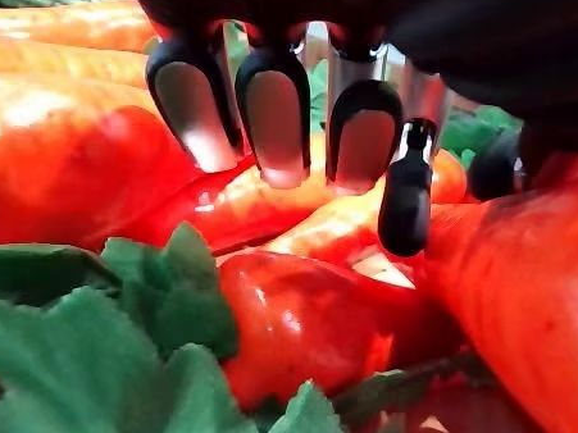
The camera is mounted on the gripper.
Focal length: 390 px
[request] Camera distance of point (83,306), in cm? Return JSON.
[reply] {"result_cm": 7.0}
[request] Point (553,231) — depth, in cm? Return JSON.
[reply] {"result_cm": 7.3}
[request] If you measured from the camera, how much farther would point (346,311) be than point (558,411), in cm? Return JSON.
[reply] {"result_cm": 4.4}
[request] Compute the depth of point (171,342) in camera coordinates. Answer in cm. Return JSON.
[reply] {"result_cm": 8.9}
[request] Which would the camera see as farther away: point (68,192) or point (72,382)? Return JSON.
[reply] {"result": "point (68,192)"}
